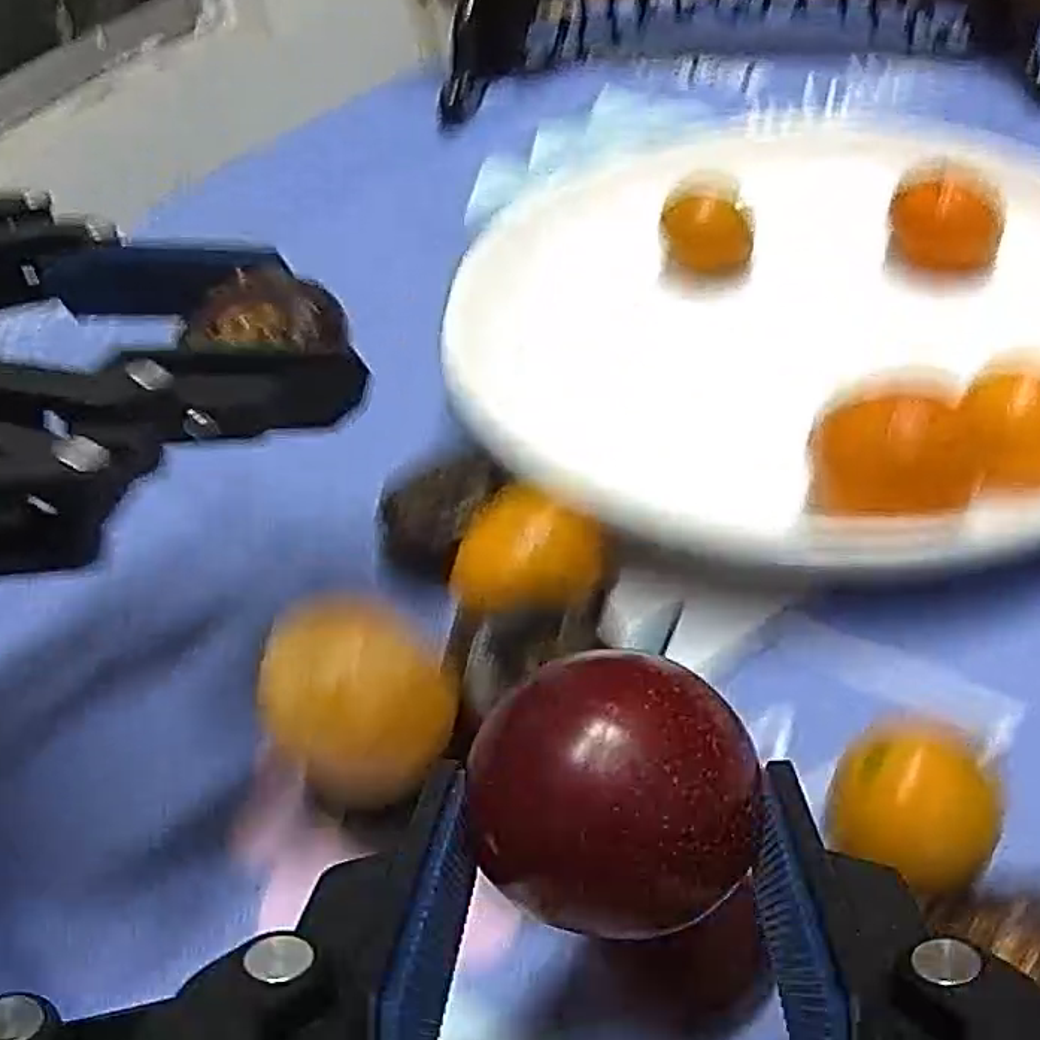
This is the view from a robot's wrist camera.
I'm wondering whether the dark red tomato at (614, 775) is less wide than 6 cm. yes
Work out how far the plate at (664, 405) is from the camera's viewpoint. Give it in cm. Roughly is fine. 29
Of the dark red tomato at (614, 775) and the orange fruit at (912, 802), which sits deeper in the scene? orange fruit
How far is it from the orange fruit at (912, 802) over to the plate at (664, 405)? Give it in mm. 164
